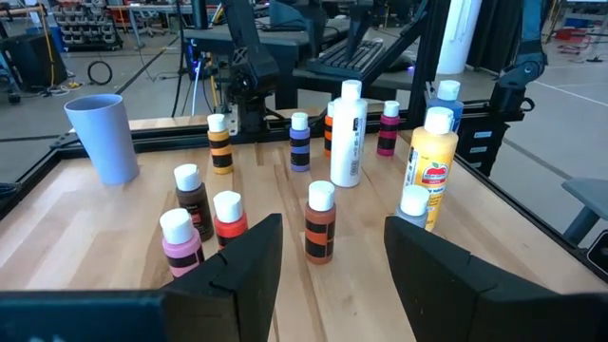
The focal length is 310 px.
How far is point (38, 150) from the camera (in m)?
2.33
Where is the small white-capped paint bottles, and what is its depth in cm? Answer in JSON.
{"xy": [321, 220], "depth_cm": 32.3}
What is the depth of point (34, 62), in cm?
328.8
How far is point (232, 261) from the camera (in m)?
0.07
